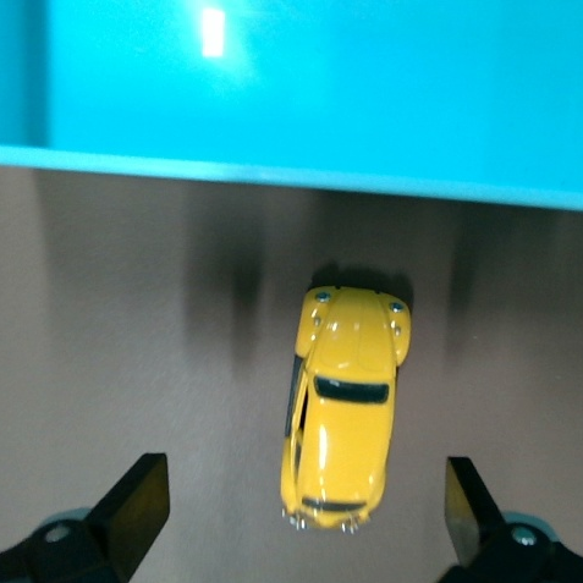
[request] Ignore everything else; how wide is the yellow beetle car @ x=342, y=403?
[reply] About 39 mm.
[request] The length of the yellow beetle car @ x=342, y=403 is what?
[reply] About 92 mm.
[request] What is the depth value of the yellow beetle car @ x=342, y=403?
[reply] About 168 mm.
